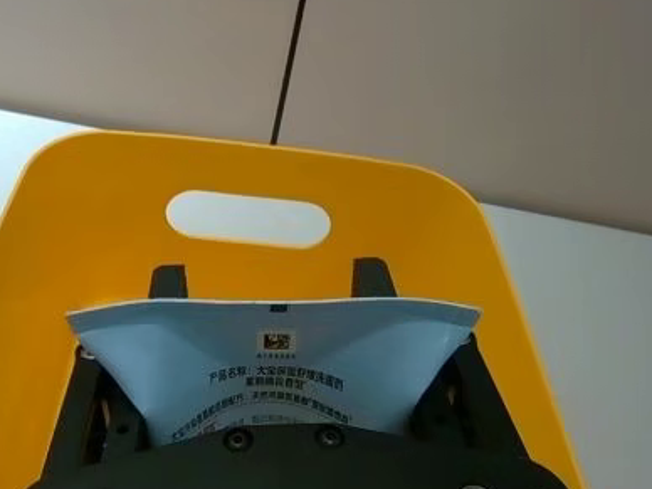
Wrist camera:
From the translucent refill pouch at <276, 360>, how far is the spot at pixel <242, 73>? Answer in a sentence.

The distance is about 32.5 centimeters.

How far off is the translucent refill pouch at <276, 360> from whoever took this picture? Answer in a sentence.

That's 13.6 centimeters.

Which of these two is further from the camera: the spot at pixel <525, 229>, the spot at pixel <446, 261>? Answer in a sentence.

The spot at pixel <525, 229> lies farther out.

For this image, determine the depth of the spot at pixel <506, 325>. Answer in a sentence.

That's 26.7 centimeters.

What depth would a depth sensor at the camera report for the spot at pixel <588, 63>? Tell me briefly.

40.3 centimeters.

